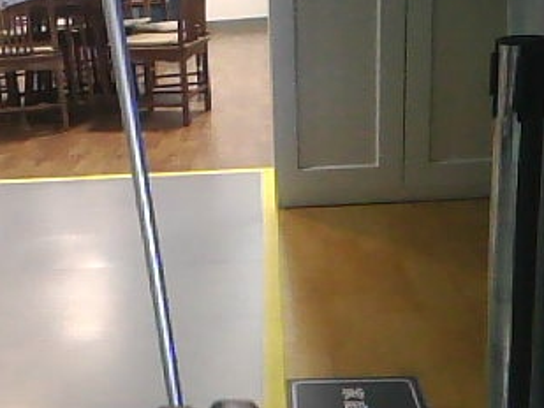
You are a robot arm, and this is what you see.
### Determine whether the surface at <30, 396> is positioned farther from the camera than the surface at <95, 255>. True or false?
False

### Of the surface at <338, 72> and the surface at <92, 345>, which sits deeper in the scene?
surface at <338, 72>

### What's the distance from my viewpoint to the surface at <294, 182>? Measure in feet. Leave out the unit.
11.3

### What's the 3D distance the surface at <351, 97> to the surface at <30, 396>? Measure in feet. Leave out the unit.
5.9

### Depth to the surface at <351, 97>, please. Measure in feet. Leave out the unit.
11.0

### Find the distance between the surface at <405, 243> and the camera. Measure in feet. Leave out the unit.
9.8

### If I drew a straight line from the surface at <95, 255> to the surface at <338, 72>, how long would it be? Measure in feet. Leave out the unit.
3.7

